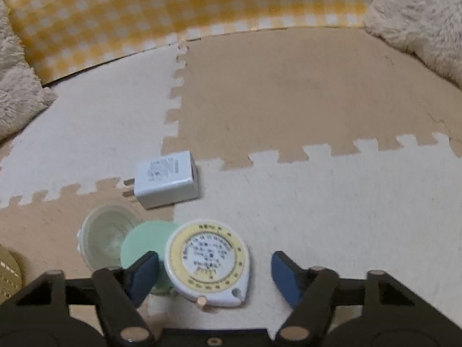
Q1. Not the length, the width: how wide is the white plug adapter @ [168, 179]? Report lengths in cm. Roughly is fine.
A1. I'd estimate 5 cm.

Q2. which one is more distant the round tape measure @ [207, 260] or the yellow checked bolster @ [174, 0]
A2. The yellow checked bolster is the more distant one.

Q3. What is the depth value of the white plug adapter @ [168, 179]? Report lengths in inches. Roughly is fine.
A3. That's 8 in.

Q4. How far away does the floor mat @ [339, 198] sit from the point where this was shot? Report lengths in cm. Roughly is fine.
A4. The floor mat @ [339, 198] sits about 19 cm away.

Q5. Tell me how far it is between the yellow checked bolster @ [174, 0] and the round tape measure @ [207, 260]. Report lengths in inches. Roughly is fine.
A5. Close to 15 in.

